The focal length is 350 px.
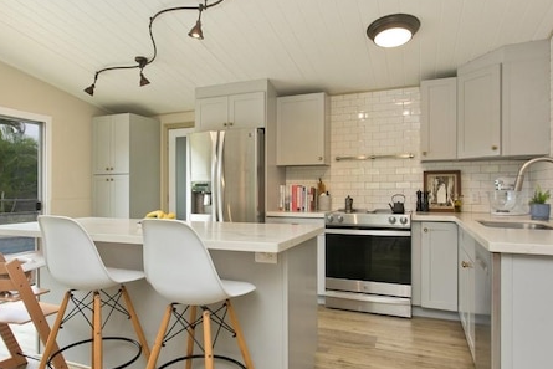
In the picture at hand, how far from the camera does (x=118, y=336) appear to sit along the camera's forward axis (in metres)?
2.09

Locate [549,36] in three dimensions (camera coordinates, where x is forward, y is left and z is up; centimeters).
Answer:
(291, -207, 113)

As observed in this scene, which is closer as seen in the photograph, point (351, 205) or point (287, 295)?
point (287, 295)

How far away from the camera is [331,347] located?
103 inches

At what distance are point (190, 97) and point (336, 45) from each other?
1.99 m

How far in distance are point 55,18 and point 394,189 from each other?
142 inches

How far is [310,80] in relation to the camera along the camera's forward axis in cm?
374

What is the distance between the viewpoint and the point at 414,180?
3.88 metres

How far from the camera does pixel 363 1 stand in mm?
2516

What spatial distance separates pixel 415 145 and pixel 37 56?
399 cm

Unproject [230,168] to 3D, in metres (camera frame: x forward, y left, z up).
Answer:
(3.72, 0.50, 0.17)

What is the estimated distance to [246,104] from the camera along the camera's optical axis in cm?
379

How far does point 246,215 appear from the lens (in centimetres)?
366

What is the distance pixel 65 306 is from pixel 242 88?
276cm

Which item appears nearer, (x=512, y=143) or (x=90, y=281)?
(x=90, y=281)

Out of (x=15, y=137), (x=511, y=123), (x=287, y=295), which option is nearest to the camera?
(x=287, y=295)

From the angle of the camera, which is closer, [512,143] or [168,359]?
[168,359]

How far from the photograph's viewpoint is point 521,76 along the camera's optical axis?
3016 millimetres

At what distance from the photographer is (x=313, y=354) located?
7.26 feet

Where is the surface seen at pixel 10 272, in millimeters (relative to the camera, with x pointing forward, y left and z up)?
(1725, 1386, -460)

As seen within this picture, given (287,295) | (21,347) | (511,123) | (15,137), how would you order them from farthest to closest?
1. (15,137)
2. (511,123)
3. (21,347)
4. (287,295)

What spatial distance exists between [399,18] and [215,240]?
2114 millimetres

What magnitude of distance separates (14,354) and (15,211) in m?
2.12
